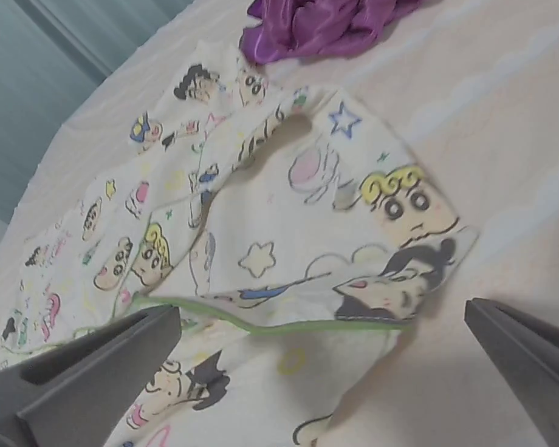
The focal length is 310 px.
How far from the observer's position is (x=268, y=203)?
0.194m

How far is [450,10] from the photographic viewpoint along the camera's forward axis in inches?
6.95

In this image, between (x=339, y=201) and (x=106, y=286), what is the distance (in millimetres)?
220

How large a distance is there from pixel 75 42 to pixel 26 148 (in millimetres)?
795

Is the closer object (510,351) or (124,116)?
(510,351)

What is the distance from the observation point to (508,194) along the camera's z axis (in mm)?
112

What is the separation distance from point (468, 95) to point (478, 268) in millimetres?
97

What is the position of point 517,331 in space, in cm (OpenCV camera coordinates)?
(5.8, 3.0, 6.6)

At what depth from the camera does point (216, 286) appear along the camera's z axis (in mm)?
187

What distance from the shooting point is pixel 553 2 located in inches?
4.83

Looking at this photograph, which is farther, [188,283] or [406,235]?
[188,283]

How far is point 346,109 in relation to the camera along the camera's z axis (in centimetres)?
17.8

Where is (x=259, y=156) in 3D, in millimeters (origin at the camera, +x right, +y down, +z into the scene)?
(-14, -46, 217)

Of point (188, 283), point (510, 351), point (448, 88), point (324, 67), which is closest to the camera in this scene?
point (510, 351)

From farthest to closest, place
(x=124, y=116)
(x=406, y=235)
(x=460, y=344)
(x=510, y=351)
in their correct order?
(x=124, y=116)
(x=406, y=235)
(x=460, y=344)
(x=510, y=351)

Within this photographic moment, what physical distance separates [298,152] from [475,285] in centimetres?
13.3

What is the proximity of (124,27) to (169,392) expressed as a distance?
64.74 inches

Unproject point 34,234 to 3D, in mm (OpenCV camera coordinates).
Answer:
(-498, 45, 568)

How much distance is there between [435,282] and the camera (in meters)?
0.114

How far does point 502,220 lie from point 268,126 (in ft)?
0.490

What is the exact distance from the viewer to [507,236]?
0.107 metres

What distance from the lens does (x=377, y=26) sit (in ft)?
0.643

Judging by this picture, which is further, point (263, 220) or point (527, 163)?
point (263, 220)
